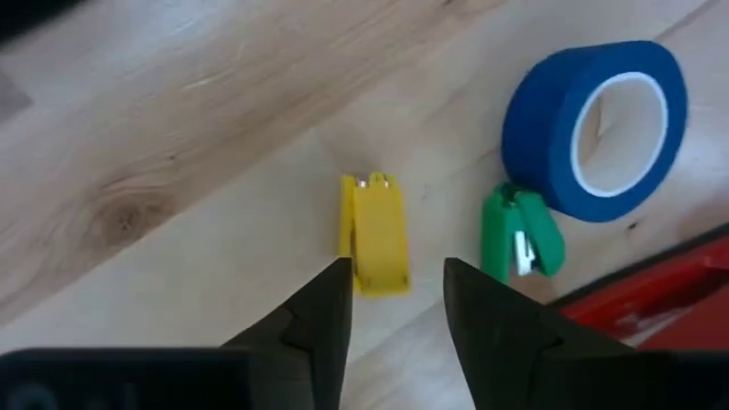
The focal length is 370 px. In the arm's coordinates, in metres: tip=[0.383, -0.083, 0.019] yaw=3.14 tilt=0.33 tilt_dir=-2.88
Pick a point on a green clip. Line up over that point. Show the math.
Green clip: pixel (521, 235)
Spot straight below the gripper: (395, 267)
Gap right in the image ≈ 0.055 m
Gap up in the image ≈ 0.001 m
Image right, in the arm's axes = (cos(yaw), sin(yaw)) = (cos(3.14), sin(3.14)) = (-1.000, 0.002)
Image up, in the arm's axes = (-sin(yaw), cos(yaw)) = (-0.002, -1.000)
Move = gap right × image right + gap up × image up = 0.055 × (-1.000, 0.002) + 0.001 × (-0.002, -1.000) = (-0.055, -0.001) m
Target = tip + move = (0.383, -0.083) + (-0.055, -0.001) = (0.328, -0.084) m
Length of the move = √((-0.055)² + (-0.001)²) = 0.055 m
Lined up already (within 0.02 m)? 0.055 ≥ 0.02, so no
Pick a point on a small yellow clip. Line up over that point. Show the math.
Small yellow clip: pixel (375, 232)
Spot straight below the gripper: (395, 267)
Gap right in the image ≈ -0.005 m
Gap up in the image ≈ 0.010 m
Image right, in the arm's axes = (cos(yaw), sin(yaw)) = (cos(3.14), sin(3.14)) = (-1.000, 0.002)
Image up, in the arm's axes = (-sin(yaw), cos(yaw)) = (-0.002, -1.000)
Move = gap right × image right + gap up × image up = -0.005 × (-1.000, 0.002) + 0.010 × (-0.002, -1.000) = (0.005, -0.010) m
Target = tip + move = (0.383, -0.083) + (0.005, -0.010) = (0.388, -0.093) m
Length of the move = √(0.005² + (-0.010)²) = 0.011 m
Lined up already (within 0.02 m)? 0.011 < 0.02, so yes
